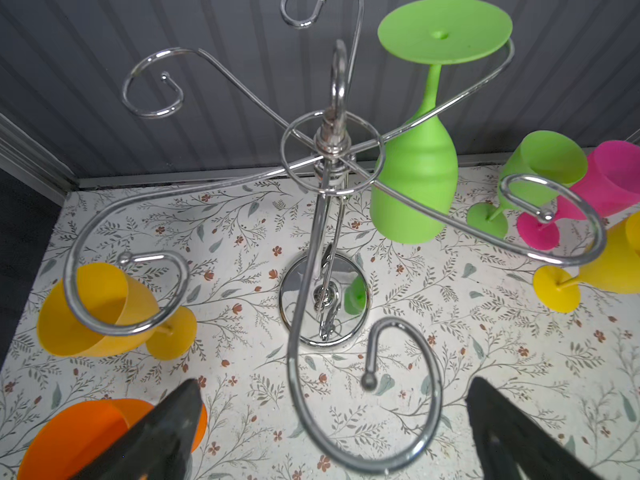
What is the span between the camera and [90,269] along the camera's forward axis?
0.966 ft

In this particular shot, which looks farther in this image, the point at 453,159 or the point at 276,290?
the point at 276,290

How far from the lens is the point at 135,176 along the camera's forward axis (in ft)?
1.843

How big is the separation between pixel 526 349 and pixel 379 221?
12.87 inches

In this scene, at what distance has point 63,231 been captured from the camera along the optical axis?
498 mm

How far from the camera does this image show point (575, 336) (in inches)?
15.69

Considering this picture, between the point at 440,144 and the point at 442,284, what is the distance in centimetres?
29.1

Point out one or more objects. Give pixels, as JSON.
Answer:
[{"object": "green wine glass", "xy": [417, 186]}]

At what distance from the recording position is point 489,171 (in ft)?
1.735

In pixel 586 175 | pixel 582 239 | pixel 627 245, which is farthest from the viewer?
pixel 582 239

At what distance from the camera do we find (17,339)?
426 millimetres

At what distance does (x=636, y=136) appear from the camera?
0.544 m

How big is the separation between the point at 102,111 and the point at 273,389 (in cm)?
48.3

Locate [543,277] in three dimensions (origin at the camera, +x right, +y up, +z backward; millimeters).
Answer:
(377, -59, -435)

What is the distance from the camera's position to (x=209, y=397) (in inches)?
15.18

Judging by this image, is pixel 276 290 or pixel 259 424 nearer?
pixel 259 424

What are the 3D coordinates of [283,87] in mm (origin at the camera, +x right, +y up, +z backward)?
(-56, 221, -424)

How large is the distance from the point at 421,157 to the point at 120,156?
56.5 cm
